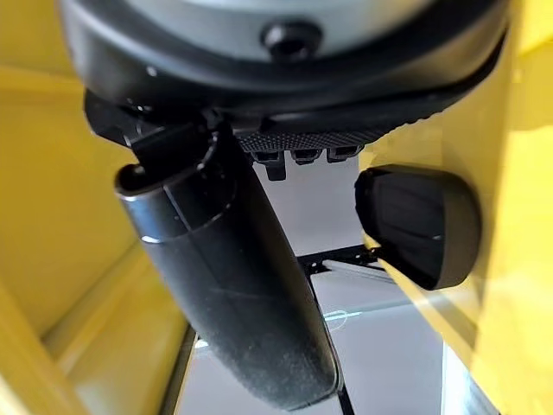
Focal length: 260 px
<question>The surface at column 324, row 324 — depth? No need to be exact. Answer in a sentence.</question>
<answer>It's about 0.08 m away.</answer>
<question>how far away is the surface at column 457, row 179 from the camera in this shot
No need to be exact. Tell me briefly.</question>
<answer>0.27 m, roughly.</answer>
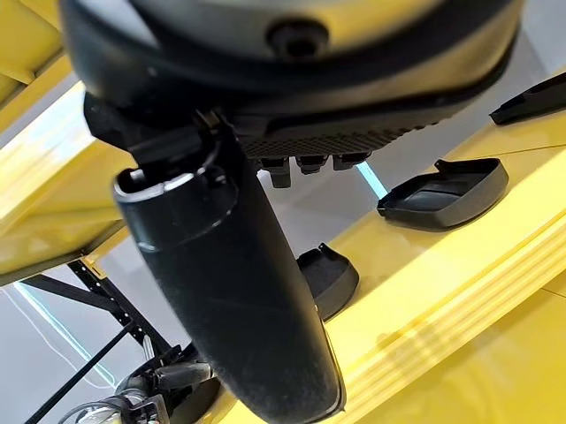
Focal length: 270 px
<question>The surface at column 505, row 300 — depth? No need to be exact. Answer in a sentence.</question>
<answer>It's about 0.28 m away.</answer>
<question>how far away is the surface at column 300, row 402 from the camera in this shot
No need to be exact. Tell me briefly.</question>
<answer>0.09 m, roughly.</answer>
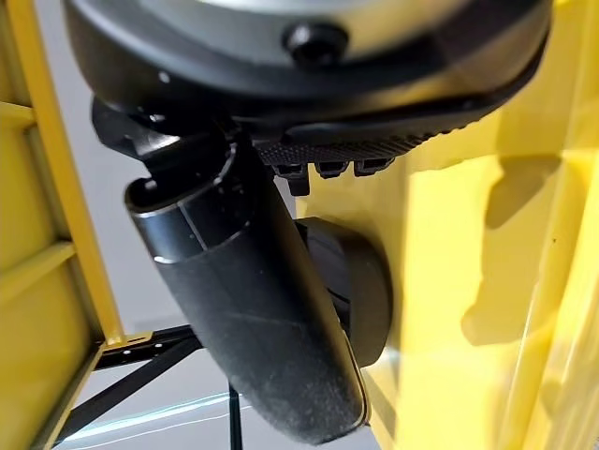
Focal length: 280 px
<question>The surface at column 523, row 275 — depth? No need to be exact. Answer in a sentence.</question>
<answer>It's about 0.13 m away.</answer>
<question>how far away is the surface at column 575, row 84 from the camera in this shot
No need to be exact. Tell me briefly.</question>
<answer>0.10 m, roughly.</answer>
